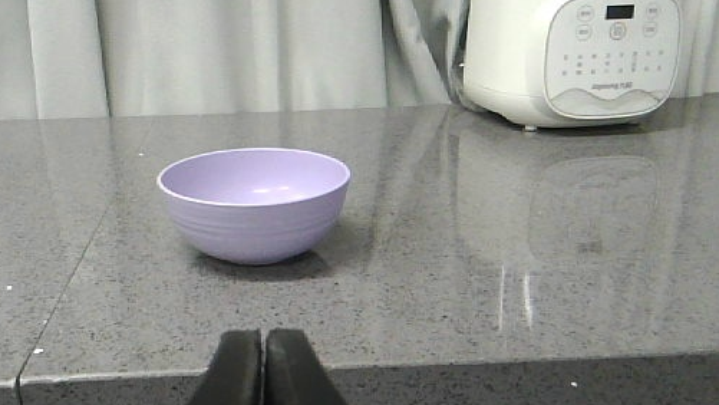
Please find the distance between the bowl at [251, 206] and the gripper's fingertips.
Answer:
31.7 cm
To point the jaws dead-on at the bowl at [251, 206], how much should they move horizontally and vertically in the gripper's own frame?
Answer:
0.4 cm left, 8.7 cm down
